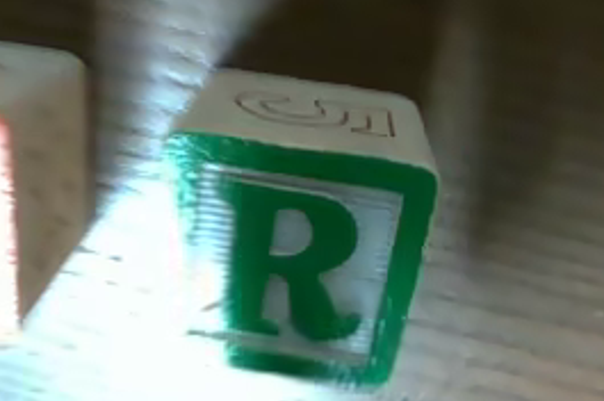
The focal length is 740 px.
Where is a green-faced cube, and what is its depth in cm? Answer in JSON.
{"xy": [302, 156], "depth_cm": 7.6}
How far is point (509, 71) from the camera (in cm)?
10.3
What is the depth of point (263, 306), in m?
0.083
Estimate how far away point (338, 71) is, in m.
0.104
